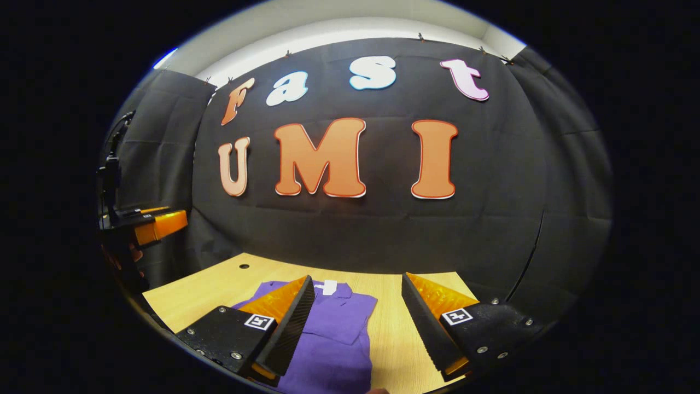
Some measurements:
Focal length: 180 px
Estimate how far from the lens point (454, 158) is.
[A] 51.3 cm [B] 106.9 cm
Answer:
A
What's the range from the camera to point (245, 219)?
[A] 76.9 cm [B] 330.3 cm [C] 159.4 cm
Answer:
A
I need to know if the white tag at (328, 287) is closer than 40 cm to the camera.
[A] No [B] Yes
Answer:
A
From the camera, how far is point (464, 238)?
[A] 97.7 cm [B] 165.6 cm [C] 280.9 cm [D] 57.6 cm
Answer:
D
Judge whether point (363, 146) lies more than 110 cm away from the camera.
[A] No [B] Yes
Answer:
A
